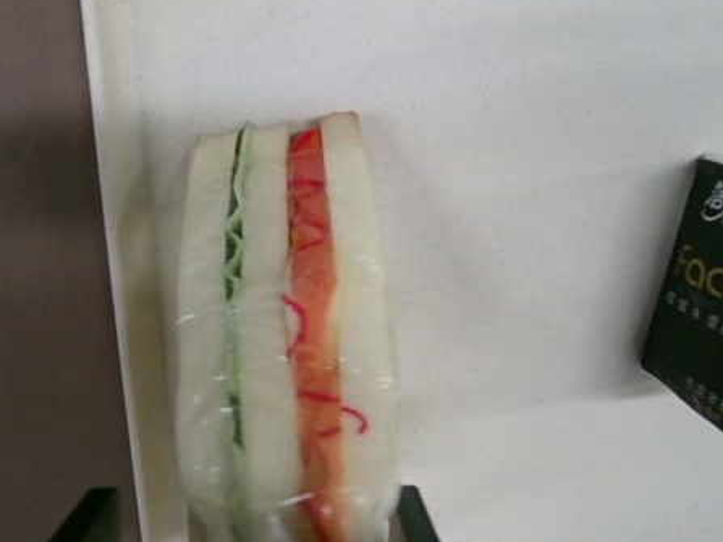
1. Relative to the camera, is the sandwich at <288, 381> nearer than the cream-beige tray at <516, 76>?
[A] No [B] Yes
B
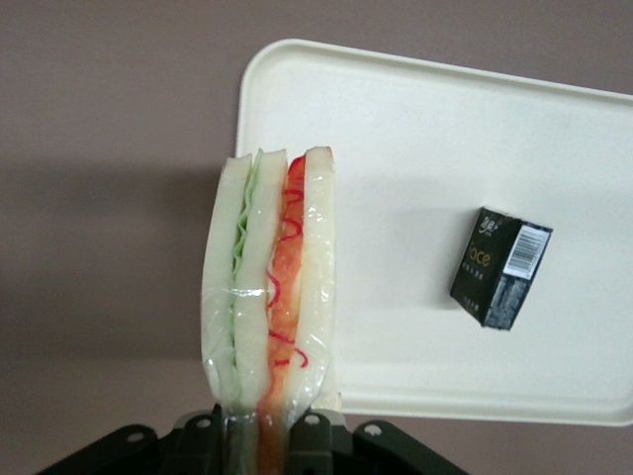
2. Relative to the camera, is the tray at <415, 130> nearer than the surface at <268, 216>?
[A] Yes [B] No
B
